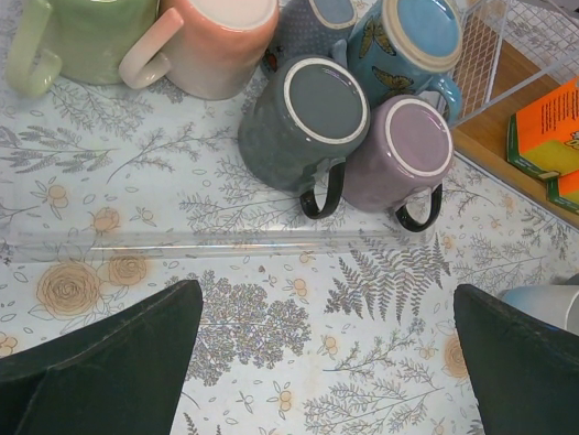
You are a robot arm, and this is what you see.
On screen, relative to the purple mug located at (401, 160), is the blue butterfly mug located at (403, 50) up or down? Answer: up
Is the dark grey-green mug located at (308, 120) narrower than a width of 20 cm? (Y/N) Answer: Y
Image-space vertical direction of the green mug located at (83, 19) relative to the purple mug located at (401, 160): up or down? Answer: up
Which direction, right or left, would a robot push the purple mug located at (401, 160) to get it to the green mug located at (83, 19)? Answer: left
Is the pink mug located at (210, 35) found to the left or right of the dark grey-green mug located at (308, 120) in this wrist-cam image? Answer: left
